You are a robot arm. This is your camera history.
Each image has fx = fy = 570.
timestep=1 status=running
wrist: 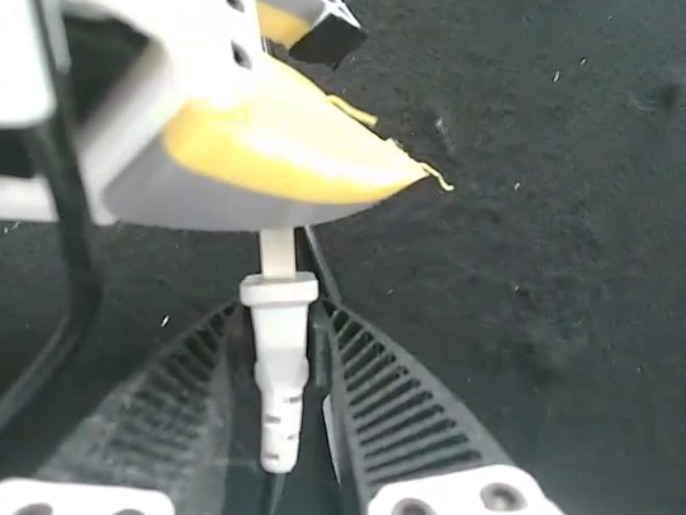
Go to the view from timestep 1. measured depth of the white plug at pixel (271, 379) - 12.2 cm
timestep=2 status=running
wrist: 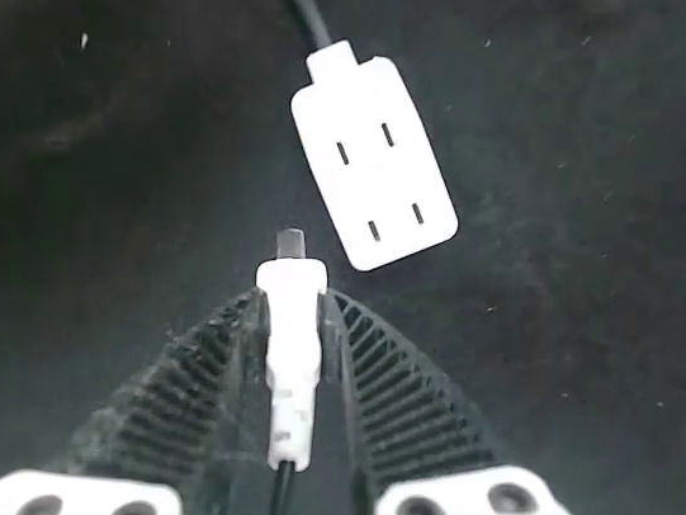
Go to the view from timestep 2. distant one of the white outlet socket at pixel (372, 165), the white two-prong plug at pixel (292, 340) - The white outlet socket
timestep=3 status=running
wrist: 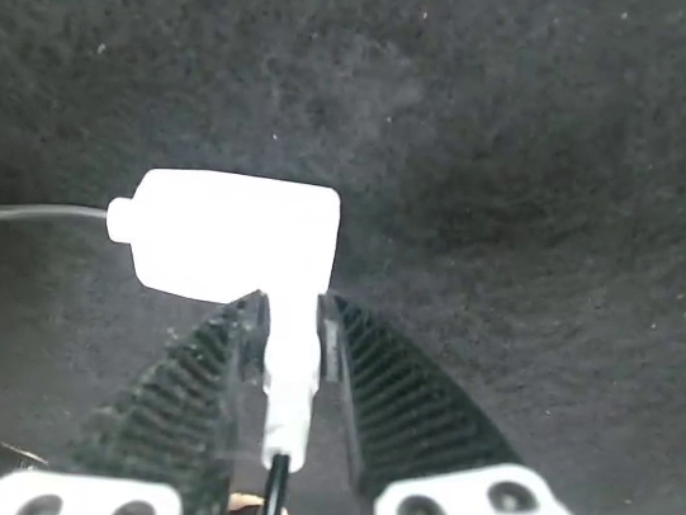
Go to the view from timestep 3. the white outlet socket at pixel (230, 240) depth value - 13.1 cm
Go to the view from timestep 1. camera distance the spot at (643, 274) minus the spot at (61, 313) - 6.5 cm
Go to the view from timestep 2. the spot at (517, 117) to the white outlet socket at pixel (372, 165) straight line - 4.4 cm
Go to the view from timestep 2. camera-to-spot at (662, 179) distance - 16.7 cm
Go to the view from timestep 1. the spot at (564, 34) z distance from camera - 27.9 cm
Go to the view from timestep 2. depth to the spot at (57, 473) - 7.9 cm
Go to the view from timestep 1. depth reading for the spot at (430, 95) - 24.4 cm
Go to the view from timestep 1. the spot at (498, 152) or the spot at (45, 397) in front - The spot at (45, 397)
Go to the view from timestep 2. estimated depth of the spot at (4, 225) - 15.9 cm
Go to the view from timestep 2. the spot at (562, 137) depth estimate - 16.2 cm
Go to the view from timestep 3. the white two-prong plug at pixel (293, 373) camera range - 11.9 cm
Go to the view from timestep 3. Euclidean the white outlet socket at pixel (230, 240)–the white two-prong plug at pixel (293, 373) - 3.4 cm
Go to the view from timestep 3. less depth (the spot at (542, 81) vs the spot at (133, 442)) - The spot at (133, 442)
